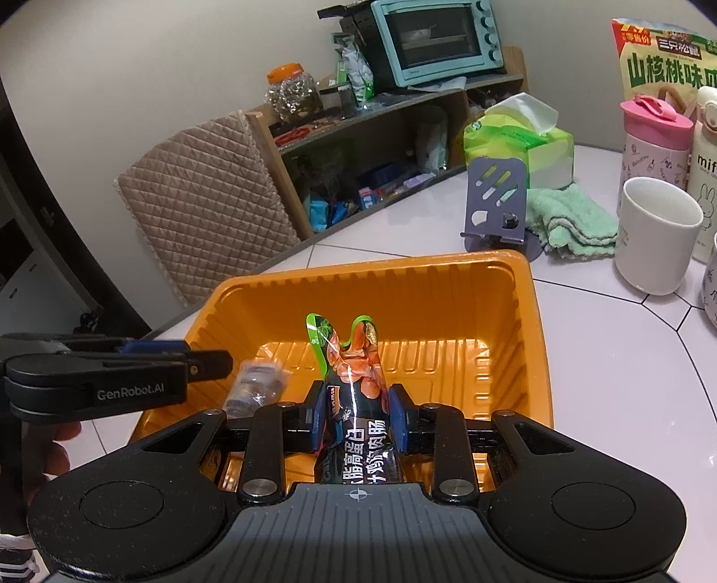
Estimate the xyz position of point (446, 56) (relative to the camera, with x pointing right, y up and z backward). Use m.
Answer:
(0.283, 0.806, -0.816)

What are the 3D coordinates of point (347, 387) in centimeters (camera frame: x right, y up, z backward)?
(-0.4, -3.1, -13.4)

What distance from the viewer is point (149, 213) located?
812 mm

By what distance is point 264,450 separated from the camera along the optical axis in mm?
71

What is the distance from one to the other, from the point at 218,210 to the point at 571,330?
930 millimetres

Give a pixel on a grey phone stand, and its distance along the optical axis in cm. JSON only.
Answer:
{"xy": [495, 201], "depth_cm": 28.5}

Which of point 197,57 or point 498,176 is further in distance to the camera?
point 197,57

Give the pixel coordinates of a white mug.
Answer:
(654,235)

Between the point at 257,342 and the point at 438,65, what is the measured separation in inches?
39.06

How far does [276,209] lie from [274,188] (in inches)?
2.54

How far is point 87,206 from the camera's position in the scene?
34.57 inches

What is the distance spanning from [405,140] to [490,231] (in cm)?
107.4

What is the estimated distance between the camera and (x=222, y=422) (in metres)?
0.084

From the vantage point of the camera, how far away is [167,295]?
121.9 centimetres

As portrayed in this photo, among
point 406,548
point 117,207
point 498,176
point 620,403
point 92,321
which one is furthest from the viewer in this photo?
point 92,321

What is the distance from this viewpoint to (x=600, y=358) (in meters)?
0.209

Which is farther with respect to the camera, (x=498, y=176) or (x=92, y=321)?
(x=92, y=321)

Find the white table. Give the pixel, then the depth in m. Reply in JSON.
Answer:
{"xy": [618, 381], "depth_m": 0.191}

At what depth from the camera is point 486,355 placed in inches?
9.63

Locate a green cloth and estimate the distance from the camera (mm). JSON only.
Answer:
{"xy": [568, 218], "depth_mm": 272}

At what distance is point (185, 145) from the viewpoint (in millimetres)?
771

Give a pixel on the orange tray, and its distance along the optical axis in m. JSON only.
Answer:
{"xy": [524, 305], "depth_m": 0.185}

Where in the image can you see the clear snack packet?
(255, 388)
